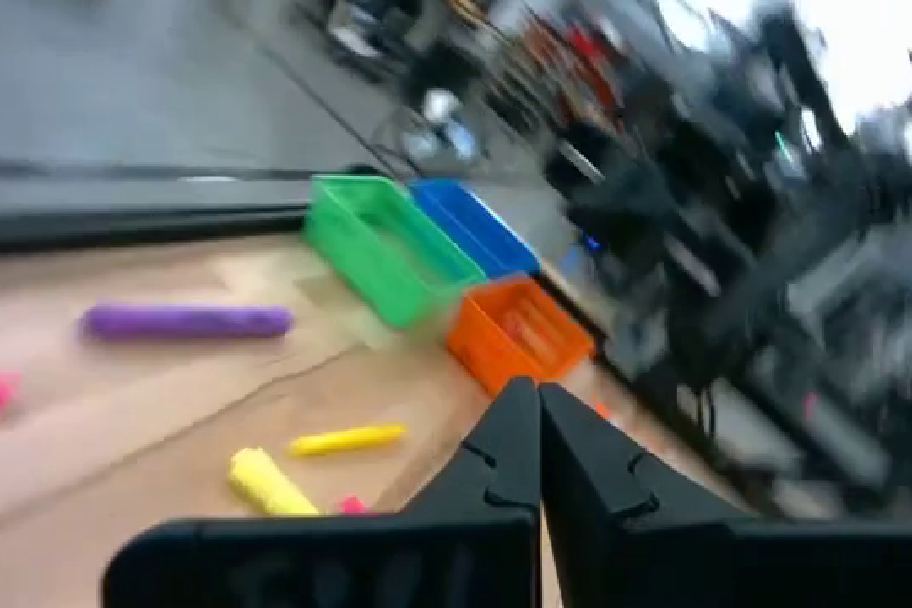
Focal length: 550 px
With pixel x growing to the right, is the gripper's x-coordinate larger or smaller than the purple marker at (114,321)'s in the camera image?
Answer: Larger
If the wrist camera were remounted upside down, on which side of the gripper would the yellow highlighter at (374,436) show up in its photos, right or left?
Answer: Right
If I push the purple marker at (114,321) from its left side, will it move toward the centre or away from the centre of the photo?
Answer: Toward the centre
